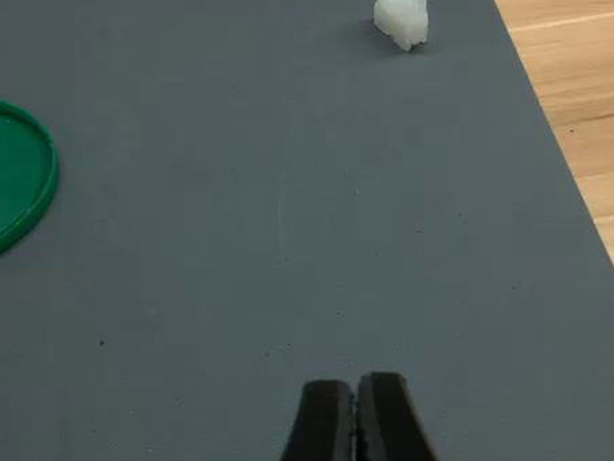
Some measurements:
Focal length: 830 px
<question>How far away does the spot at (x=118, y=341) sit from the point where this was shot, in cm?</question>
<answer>29.6 cm.</answer>
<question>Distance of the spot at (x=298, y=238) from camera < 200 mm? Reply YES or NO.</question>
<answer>NO.</answer>
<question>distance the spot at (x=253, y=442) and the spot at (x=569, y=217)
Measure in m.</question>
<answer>0.146 m.</answer>
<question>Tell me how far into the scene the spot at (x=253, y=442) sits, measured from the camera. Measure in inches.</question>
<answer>10.7 in.</answer>
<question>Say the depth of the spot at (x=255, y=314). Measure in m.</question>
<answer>0.299 m.</answer>
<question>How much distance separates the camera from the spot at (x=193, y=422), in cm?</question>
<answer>27.7 cm.</answer>
